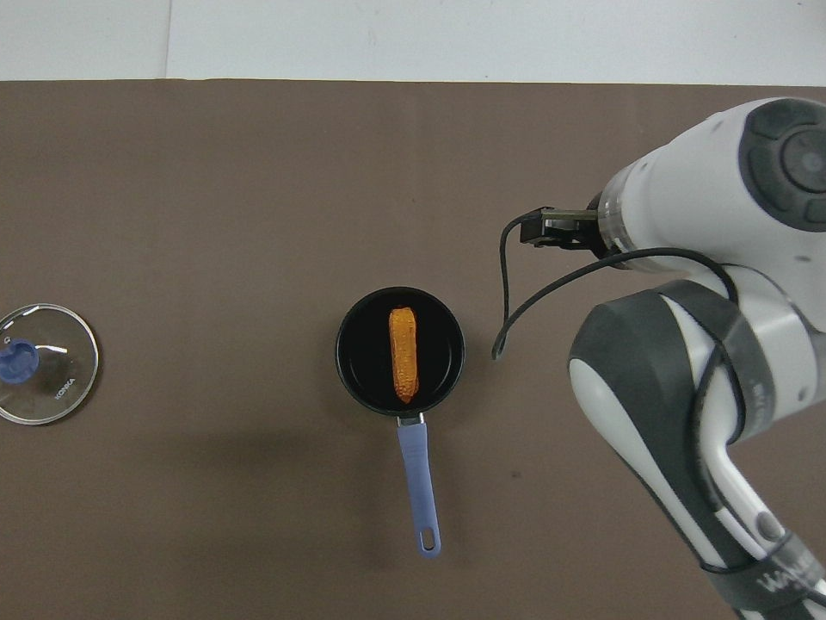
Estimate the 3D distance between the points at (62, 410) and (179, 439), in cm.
17.4
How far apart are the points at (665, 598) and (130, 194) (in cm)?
97.9
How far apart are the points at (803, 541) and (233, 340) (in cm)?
87.2
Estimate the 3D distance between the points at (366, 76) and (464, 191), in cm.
24.3
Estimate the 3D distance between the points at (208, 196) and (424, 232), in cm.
33.4
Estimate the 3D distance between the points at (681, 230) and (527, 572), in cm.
63.3
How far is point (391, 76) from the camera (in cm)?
93.2
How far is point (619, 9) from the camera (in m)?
0.964
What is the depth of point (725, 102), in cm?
93.2
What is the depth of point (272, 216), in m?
0.895
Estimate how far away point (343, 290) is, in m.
0.887
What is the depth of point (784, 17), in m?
0.960
